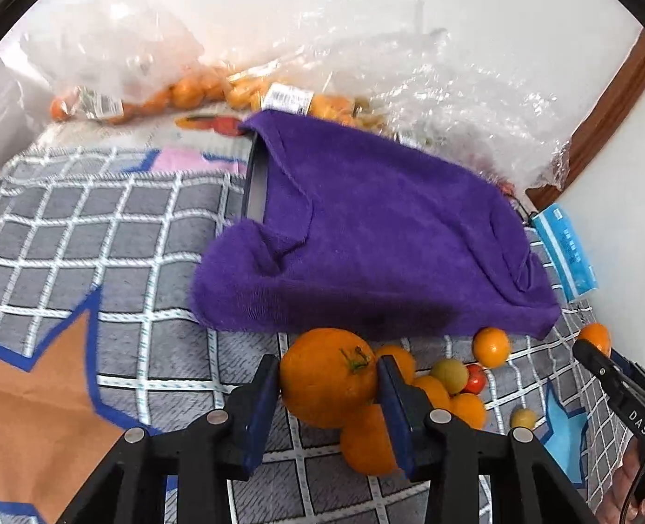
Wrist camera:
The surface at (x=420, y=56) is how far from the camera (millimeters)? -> 296 millimetres
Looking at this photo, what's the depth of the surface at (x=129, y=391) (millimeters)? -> 111 millimetres
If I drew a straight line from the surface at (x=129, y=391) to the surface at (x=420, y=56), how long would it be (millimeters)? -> 452 millimetres
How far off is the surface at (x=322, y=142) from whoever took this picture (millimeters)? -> 275 millimetres
